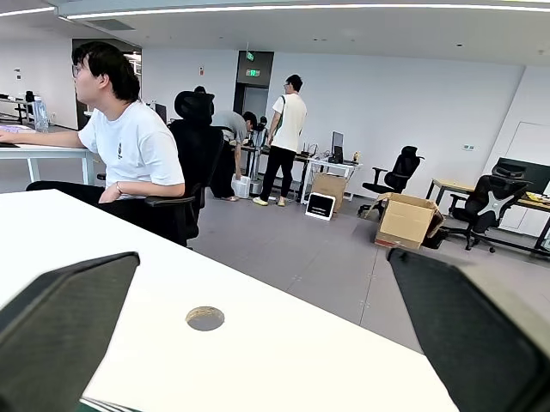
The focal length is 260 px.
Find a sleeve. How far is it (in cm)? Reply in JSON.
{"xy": [157, 146], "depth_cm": 100.8}
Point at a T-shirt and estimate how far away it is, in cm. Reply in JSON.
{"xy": [136, 146], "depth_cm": 101.3}
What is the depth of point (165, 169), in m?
1.040
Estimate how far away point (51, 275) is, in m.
0.062
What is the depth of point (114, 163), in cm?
106.9
